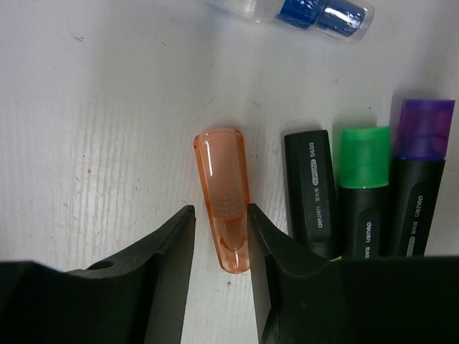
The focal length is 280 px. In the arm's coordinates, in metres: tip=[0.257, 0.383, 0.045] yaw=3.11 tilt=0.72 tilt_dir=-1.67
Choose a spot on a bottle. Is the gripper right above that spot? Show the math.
Bottle: at (345, 19)
Spot straight below the gripper: (220, 208)
Offset right in the image: about 0.059 m
Offset up in the image: about 0.092 m
Image right, in the arm's axes = (cos(yaw), sin(yaw)) = (cos(3.11), sin(3.11)) = (-1.000, 0.032)
Image up, in the arm's axes = (-sin(yaw), cos(yaw)) = (-0.032, -1.000)
Move = offset right * image right + offset up * image up = 0.059 * (-1.000, 0.032) + 0.092 * (-0.032, -1.000) = (-0.062, -0.090) m
Target = tip + move = (0.257, 0.383) + (-0.062, -0.090) = (0.195, 0.293) m
Distance to move = sqrt((-0.062)^2 + (-0.090)^2) = 0.109 m
Lined up (within 0.02 m)? 0.109 >= 0.02, so no
